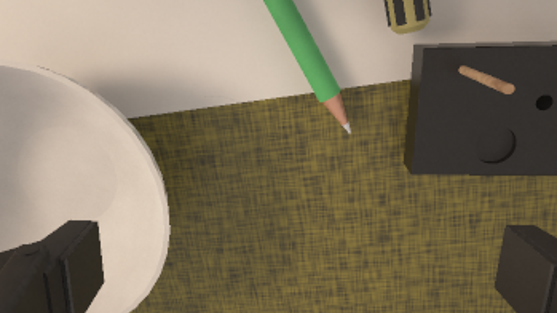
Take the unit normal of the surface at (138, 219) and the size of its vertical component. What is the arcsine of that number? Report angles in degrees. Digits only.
47
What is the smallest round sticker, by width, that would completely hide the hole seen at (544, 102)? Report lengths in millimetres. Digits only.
8
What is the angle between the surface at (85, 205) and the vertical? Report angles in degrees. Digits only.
90
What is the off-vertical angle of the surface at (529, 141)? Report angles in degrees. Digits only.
90
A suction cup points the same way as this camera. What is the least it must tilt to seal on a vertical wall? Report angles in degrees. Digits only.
70
